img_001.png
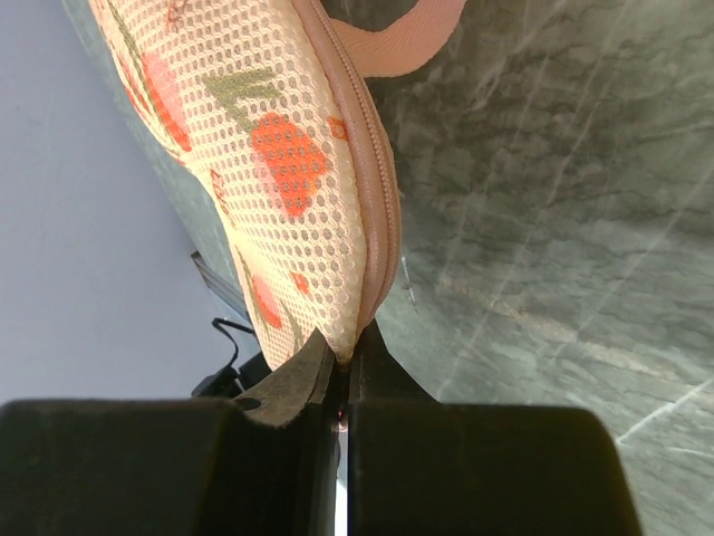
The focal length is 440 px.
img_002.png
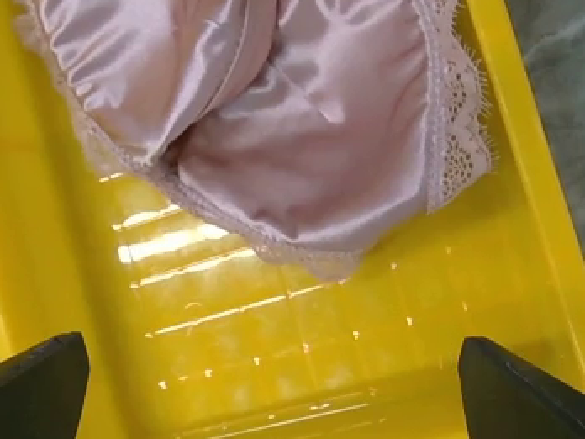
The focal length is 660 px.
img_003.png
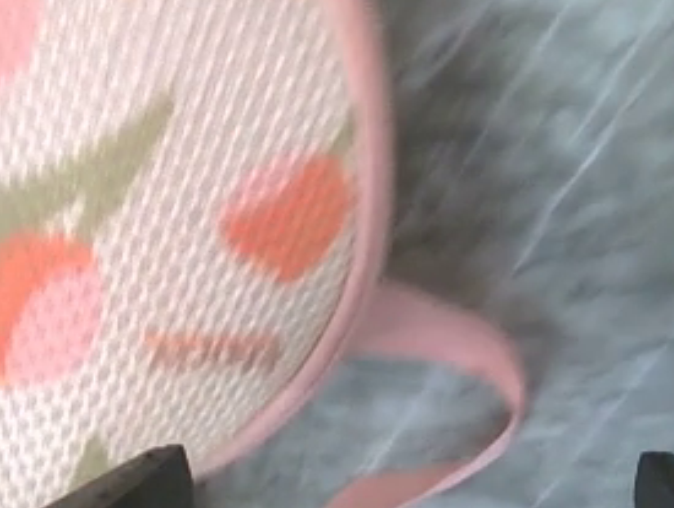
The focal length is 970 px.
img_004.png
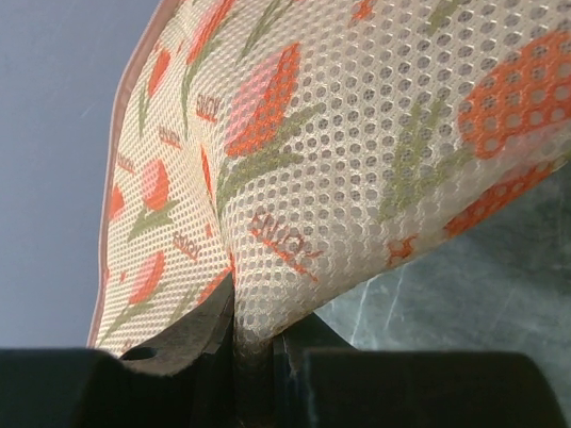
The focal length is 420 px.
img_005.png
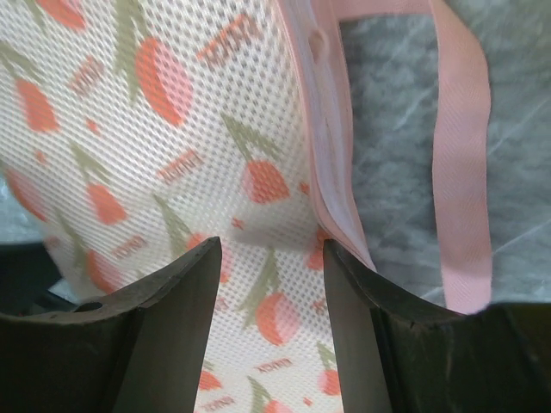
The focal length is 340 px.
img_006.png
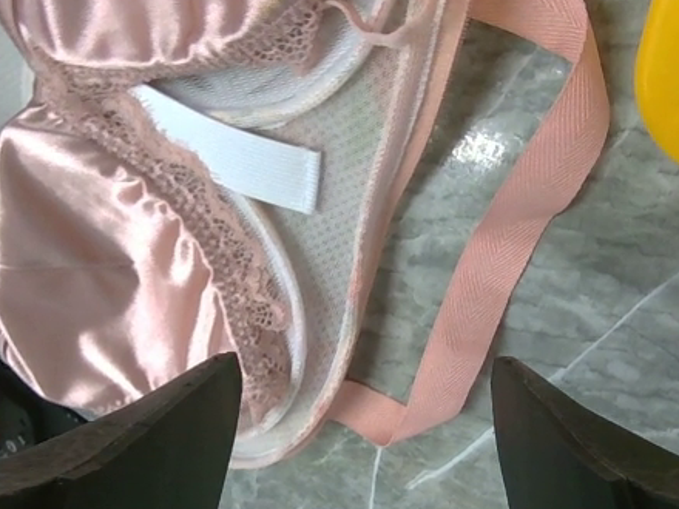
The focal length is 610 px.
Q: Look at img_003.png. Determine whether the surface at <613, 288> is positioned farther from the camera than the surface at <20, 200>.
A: yep
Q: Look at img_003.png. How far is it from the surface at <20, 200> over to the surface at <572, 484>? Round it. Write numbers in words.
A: thirteen centimetres
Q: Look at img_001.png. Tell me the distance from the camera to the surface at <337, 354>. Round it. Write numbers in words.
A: eleven centimetres
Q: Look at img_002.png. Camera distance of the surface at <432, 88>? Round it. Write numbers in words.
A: twenty-five centimetres
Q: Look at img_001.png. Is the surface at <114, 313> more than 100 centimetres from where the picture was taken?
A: nope
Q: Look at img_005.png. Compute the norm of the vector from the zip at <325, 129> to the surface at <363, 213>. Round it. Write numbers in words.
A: six centimetres
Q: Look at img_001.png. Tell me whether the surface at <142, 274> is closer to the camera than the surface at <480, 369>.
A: nope
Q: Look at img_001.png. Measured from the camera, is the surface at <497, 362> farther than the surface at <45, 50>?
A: nope
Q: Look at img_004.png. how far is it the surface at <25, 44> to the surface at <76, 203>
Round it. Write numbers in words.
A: twenty-one centimetres
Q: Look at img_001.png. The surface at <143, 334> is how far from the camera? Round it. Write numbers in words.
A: seventy-three centimetres
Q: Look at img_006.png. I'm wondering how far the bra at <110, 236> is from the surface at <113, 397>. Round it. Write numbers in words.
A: seven centimetres
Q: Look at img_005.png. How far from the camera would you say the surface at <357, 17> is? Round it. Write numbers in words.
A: thirteen centimetres
